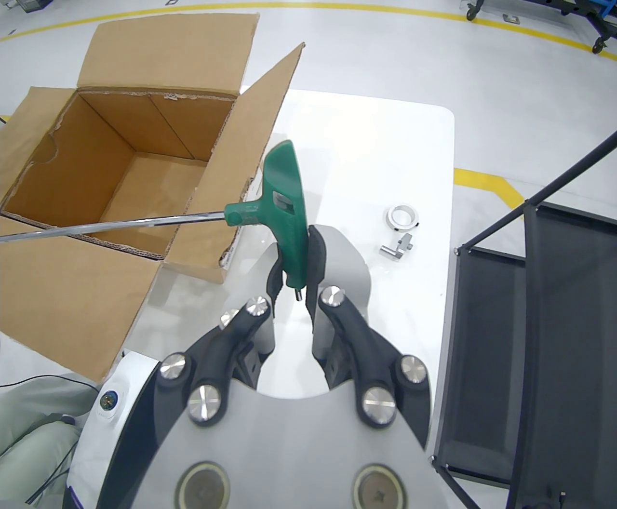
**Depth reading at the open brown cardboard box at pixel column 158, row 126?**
38.3 centimetres.

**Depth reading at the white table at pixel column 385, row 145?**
43.8 centimetres.

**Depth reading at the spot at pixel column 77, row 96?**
34.4 centimetres.

